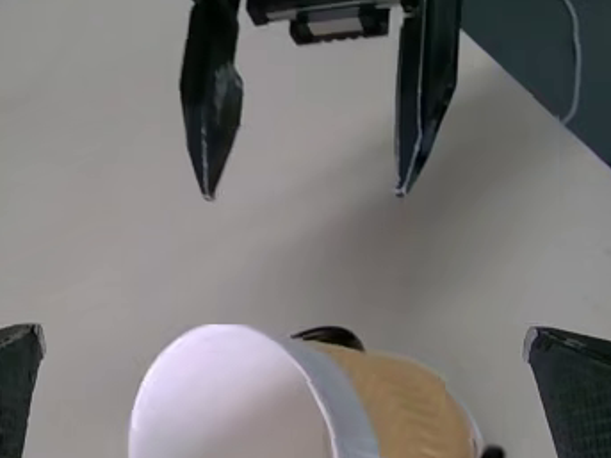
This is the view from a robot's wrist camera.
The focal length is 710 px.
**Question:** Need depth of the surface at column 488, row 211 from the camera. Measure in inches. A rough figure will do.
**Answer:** 15 in

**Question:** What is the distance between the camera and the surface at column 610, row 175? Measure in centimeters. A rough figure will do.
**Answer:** 39 cm

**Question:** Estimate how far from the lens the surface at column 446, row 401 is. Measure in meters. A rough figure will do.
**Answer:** 0.22 m

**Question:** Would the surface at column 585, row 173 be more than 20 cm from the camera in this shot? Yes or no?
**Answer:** yes

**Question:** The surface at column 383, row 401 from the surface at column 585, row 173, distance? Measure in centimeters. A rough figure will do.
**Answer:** 25 cm

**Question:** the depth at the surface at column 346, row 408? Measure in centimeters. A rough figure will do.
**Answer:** 17 cm

